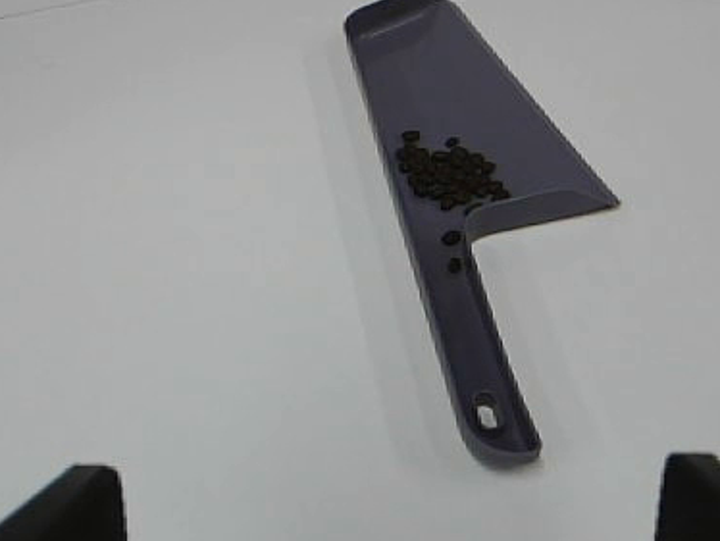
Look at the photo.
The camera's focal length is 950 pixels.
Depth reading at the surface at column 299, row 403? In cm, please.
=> About 42.4cm.
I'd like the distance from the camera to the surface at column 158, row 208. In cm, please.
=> About 51.1cm.
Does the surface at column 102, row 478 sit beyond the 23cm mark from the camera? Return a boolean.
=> False
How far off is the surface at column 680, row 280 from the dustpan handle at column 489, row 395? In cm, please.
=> About 11.6cm.
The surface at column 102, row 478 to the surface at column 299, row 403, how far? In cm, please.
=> About 31.4cm.
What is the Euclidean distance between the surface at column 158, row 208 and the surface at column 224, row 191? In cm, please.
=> About 3.6cm.
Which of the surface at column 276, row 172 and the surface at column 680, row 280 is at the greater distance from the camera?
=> The surface at column 276, row 172.
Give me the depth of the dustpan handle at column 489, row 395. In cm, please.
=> About 40.9cm.
